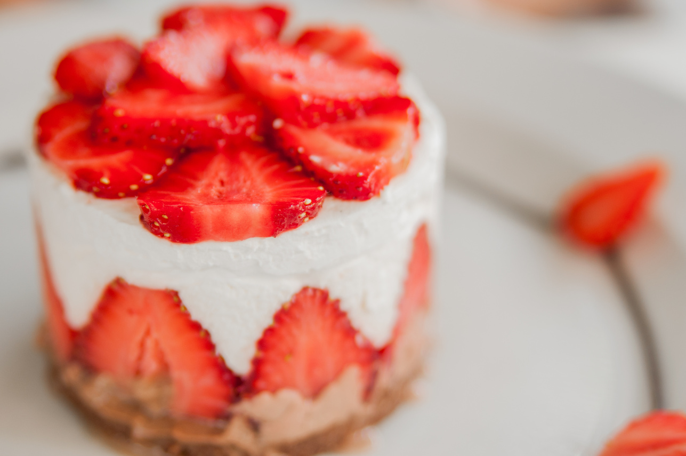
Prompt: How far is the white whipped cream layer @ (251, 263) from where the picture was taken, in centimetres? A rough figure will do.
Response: 20 centimetres

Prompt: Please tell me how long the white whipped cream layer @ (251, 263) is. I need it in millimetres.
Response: 71 millimetres

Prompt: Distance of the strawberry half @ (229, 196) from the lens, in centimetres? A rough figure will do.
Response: 20 centimetres

